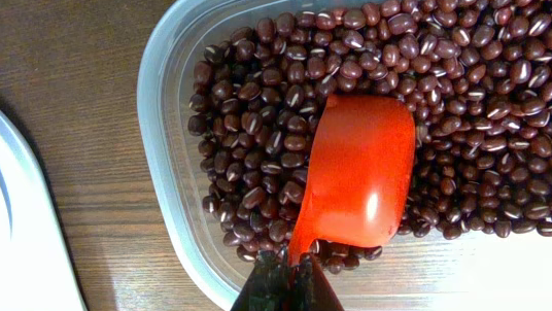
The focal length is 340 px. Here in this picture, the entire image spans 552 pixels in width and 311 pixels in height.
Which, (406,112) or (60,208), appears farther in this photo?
(60,208)

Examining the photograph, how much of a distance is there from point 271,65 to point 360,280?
0.132 meters

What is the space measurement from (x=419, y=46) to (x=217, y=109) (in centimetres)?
7.2

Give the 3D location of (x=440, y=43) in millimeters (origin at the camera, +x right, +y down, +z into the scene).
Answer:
(55, -37, 107)

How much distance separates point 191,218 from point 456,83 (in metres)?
0.104

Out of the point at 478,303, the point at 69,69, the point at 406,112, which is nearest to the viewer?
the point at 406,112

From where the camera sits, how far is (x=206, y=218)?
4.79 inches

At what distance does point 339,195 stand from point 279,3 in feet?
0.201

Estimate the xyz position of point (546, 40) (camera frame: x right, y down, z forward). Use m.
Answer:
(0.088, -0.037, 0.103)

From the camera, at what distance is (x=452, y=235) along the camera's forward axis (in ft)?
0.424

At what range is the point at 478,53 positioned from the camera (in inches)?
4.32

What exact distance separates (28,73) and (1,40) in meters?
0.024

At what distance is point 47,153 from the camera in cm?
21.9

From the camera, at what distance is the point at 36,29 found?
19.8 cm

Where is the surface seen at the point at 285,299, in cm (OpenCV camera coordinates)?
(0.2, 2.9, 6.9)

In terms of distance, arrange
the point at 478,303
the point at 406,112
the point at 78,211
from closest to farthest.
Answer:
the point at 406,112
the point at 478,303
the point at 78,211

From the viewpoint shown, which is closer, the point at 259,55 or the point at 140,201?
the point at 259,55

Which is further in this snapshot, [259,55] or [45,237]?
[45,237]

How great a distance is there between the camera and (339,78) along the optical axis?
11.1 cm

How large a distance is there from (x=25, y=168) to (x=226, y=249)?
5.99 inches

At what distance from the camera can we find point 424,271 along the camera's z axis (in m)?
0.174

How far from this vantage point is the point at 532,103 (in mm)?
108

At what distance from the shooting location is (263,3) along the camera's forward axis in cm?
9.9
